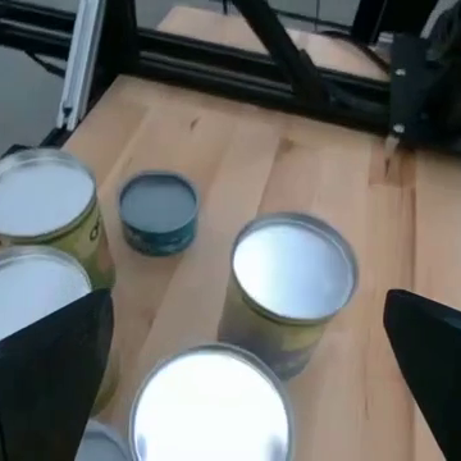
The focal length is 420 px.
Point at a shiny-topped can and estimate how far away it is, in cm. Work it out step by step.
Location: (211, 411)
Edges: (133, 402), (288, 402)
Size in the image = 288 - 133 = 155 px
Actual size ≈ 6.5 cm
Depth = focal length · actual size / size in the image = 420 · 6.5 / 155 = 17.6 cm
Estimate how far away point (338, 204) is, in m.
0.38
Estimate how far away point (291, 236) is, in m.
0.23
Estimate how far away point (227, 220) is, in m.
0.36
